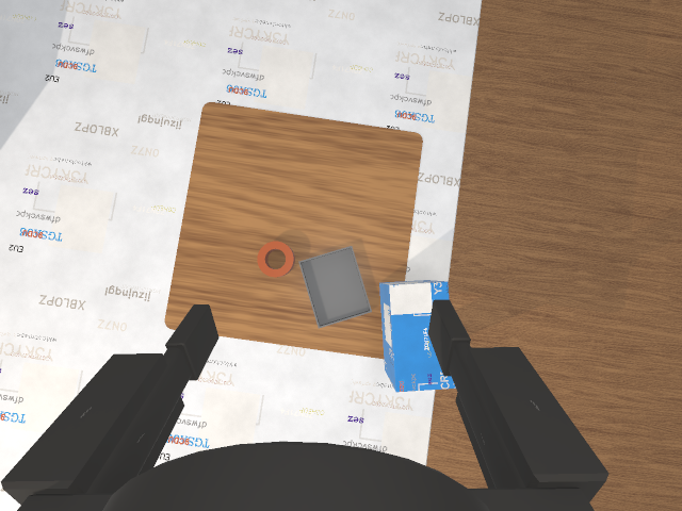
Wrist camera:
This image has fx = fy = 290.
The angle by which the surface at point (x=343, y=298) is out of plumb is 90°.
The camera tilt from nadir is 4°.
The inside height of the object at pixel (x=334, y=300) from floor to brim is 10 mm.
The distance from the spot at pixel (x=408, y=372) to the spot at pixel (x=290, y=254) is 237 mm.
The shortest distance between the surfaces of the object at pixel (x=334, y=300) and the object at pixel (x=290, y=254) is 7 mm.
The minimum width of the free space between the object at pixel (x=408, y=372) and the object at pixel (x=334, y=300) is 16 mm.
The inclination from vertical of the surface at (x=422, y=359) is 90°.
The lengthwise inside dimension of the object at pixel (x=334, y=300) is 104 mm.
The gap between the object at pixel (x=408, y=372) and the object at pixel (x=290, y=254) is 140 mm.
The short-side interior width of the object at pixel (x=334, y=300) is 82 mm.
